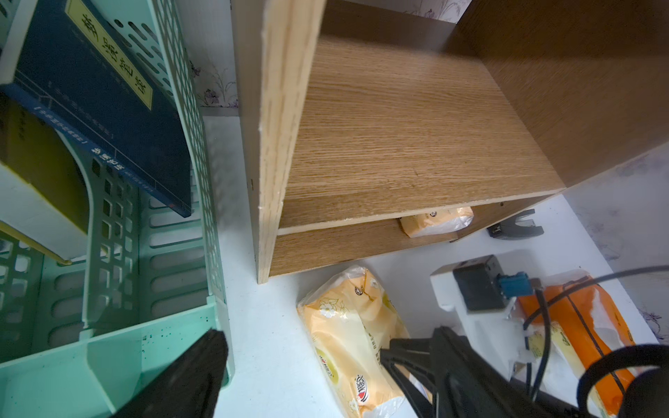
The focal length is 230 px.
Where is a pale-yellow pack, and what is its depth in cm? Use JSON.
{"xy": [349, 317], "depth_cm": 25.2}
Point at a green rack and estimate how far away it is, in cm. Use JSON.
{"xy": [103, 318], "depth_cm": 18.5}
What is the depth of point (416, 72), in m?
0.260
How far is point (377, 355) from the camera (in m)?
0.246
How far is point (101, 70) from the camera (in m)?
0.196
